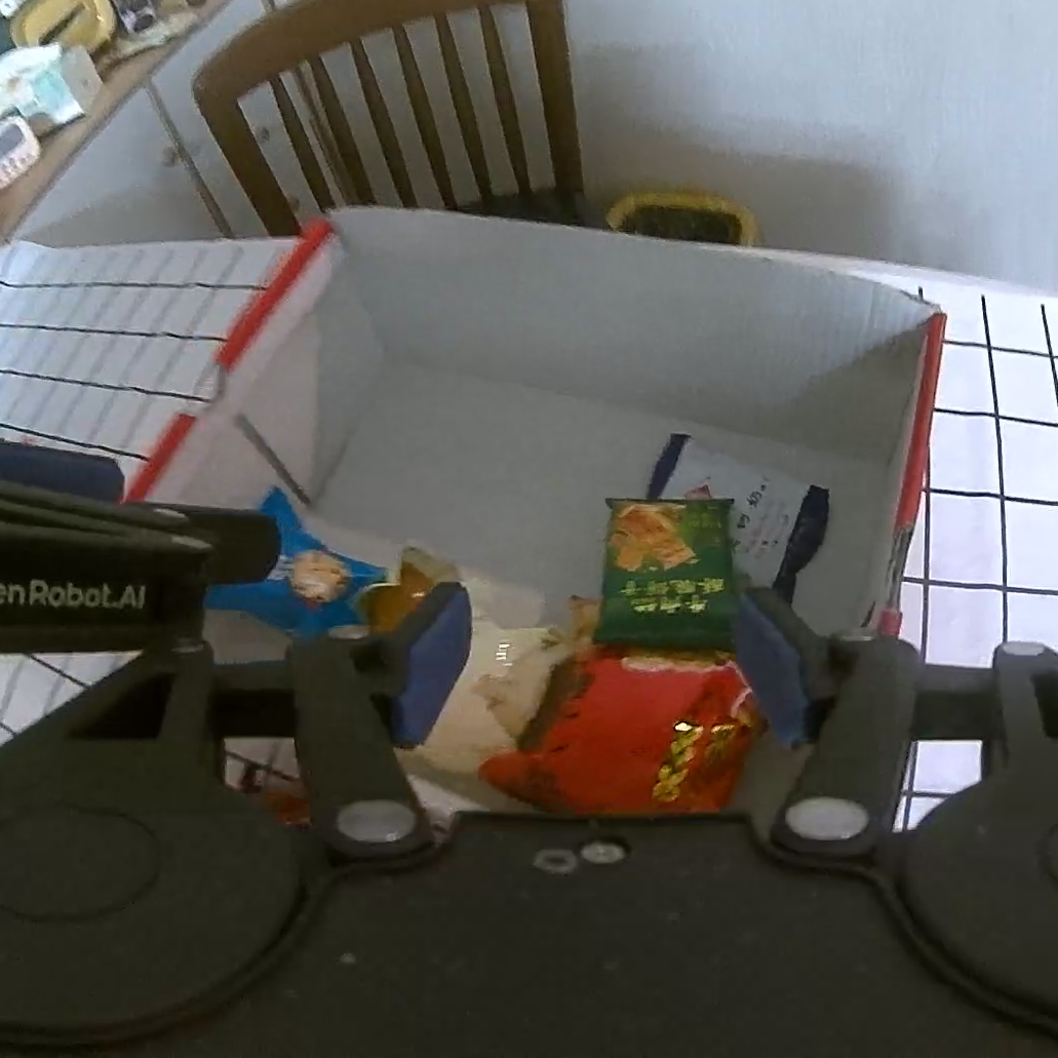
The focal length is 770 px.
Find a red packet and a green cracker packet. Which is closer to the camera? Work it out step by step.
Red packet: at (642, 731), depth ≈ 23.2 cm
Green cracker packet: at (668, 564), depth ≈ 27.1 cm
Comparison: 23.2 < 27.1
Closer: red packet
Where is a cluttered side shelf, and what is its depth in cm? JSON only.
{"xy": [66, 23], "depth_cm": 73.1}
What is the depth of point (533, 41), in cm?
87.0
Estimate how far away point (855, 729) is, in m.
0.071
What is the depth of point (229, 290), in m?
0.482
